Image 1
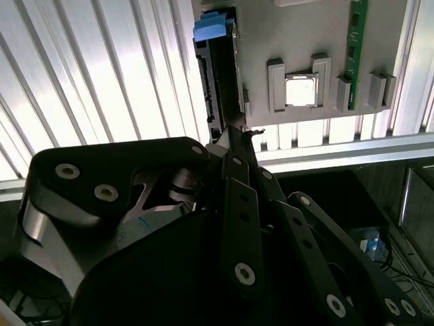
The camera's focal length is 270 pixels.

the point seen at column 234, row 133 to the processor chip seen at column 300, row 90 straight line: 0.179 metres
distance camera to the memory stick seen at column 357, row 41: 0.256 metres
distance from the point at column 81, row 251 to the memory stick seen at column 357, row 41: 0.290 metres
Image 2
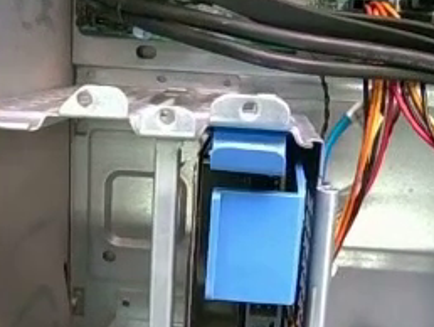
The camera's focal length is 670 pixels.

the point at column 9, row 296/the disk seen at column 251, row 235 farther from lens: the point at column 9, row 296
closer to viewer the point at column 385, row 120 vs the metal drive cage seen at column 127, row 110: the metal drive cage seen at column 127, row 110
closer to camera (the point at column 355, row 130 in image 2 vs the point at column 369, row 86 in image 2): the point at column 369, row 86 in image 2
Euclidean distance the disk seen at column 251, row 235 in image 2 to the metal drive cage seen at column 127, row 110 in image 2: 0.039 metres
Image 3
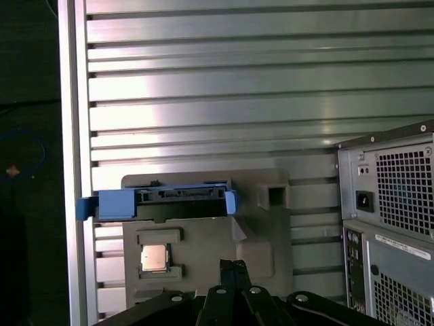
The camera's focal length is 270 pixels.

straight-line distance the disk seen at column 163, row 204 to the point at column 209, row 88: 0.209 metres
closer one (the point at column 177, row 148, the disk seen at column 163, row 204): the disk seen at column 163, row 204
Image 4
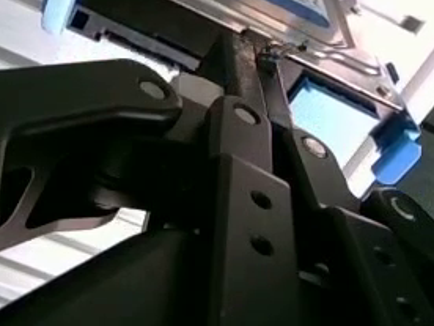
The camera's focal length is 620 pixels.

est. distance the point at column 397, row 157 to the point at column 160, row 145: 0.100 metres
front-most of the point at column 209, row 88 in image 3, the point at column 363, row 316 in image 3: the point at column 363, row 316 in image 3
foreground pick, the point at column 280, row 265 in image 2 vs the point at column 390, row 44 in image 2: the point at column 280, row 265 in image 2
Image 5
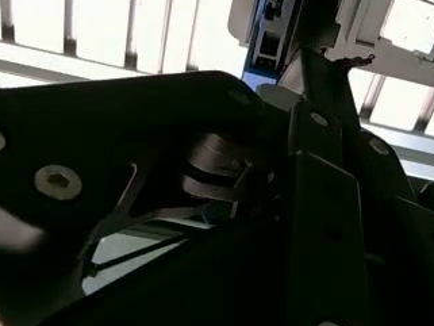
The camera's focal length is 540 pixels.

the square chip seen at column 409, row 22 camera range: 0.293 metres
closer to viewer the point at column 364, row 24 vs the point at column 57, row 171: the point at column 57, row 171
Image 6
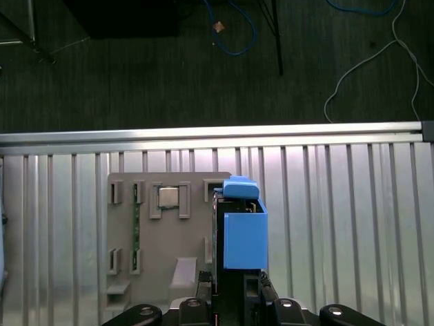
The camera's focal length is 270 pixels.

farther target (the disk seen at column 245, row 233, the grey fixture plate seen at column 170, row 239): the grey fixture plate
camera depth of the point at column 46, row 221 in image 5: 0.073 metres
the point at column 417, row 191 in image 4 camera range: 1.417 metres
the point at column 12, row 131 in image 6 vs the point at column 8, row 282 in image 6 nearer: the point at column 8, row 282 in image 6
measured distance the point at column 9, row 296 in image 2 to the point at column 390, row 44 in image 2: 0.154 metres
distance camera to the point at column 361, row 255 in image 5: 0.081 metres
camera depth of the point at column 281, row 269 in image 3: 0.349 metres
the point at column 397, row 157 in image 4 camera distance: 0.186 metres
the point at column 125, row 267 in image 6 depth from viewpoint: 0.438 metres
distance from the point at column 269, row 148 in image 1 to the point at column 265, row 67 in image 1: 0.107 metres
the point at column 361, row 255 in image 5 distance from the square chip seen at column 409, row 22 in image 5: 0.249 metres
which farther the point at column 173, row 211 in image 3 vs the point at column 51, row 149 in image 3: the point at column 51, row 149 in image 3
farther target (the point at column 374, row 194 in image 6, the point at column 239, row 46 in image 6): the point at column 239, row 46 in image 6
